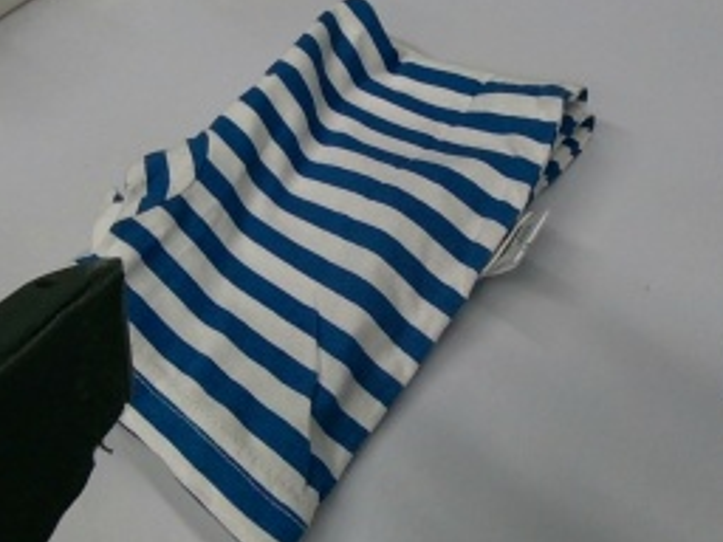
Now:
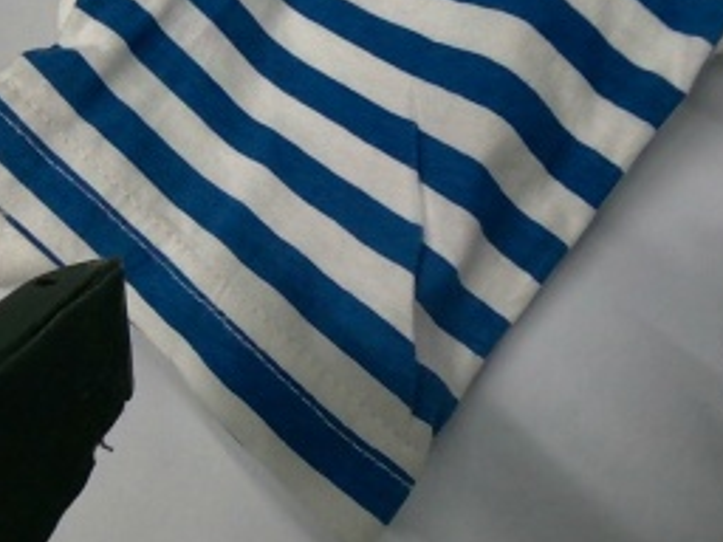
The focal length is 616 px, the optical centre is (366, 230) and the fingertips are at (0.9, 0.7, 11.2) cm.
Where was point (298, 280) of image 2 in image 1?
[242, 404]
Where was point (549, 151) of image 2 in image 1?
[393, 329]
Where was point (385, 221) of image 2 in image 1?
[296, 369]
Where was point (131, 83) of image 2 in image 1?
[140, 280]
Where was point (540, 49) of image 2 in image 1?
[388, 271]
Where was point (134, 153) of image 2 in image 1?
[141, 324]
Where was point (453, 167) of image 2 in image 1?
[336, 338]
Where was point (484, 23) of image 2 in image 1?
[358, 254]
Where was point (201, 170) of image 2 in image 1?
[183, 336]
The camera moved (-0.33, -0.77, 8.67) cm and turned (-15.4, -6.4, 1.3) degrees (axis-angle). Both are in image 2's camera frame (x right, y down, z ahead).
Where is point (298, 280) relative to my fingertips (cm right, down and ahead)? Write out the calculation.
Match in image 1: (242, 404)
Lens distortion: small
With the camera's turn undone = (242, 404) rotated by (15.4, 6.4, -1.3) degrees = (318, 234)
Disparity in y = 234 - 280 = -46 px
Pixels from centre = 234 - 230 = 4 px
Depth = (focal length · move down - pixels from centre · move ahead) / disparity = (616 · (-0.77) - 4 · 8.67) / (-46) = (-474.32 - 34.68) / (-46) = -509 / (-46) = 11.1 cm
Right of the camera = (x - centre x) · depth / focal length = (298 - 366) · 11.1 / 616 = -1.2 cm
Down from the camera = (y - centre y) · depth / focal length = (280 - 230) · 11.1 / 616 = 0.9 cm
Offset = (right, down, depth) - fingertips = (-1.2, 0.9, 11.1) - (0.9, 0.7, 11.2) = (-2.1, 0.2, -0.1) cm
Between the fingers? maybe
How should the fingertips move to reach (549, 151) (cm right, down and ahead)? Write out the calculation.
Match in image 1: (393, 329)
Lens distortion: small
With the camera's turn undone = (393, 329) rotated by (15.4, 6.4, -1.3) degrees = (463, 161)
Disparity in x = 463 - 549 = -86 px
Pixels from centre = 463 - 366 = 97 px
Depth = (focal length · move right - pixels from centre · move ahead) / disparity = (616 · (-0.33) - 97 · 8.67) / (-86) = (-203.28 - 840.99) / (-86) = -1044.27 / (-86) = 12.1 cm
Right of the camera = (x - centre x) · depth / focal length = (549 - 366) · 12.1 / 616 = 3.6 cm
Down from the camera = (y - centre y) · depth / focal length = (151 - 230) · 12.1 / 616 = -1.6 cm
Offset = (right, down, depth) - fingertips = (3.6, -1.6, 12.1) - (0.9, 0.7, 11.2) = (2.7, -2.3, 0.9) cm
Between the fingers? no
